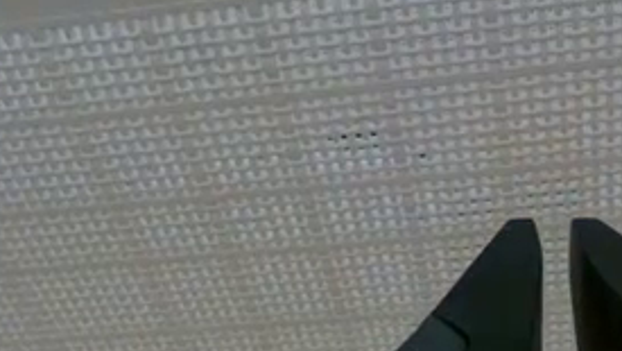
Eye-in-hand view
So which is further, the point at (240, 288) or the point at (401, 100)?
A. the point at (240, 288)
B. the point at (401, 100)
A
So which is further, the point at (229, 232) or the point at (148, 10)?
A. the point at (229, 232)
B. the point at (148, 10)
A
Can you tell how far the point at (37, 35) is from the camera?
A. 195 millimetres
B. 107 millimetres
A
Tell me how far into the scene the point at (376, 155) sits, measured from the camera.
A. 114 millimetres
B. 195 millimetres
B
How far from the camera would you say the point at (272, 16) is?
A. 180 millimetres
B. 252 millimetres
A
